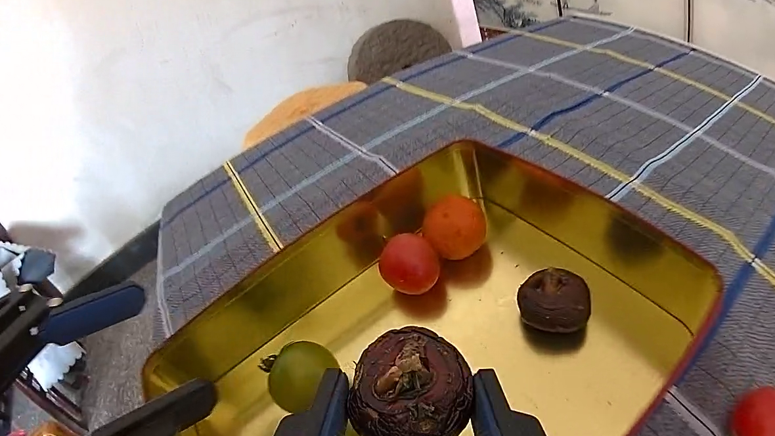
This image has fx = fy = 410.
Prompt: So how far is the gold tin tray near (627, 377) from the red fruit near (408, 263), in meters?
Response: approximately 0.124 meters

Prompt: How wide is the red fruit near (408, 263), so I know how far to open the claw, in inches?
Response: approximately 1.4 inches

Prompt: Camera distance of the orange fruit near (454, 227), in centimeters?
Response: approximately 21.7 centimeters

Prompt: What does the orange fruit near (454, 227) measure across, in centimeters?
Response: approximately 3.6 centimeters

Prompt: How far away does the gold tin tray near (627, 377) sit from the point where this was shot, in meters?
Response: approximately 0.164 meters

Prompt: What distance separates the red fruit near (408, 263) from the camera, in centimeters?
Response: approximately 21.1 centimeters

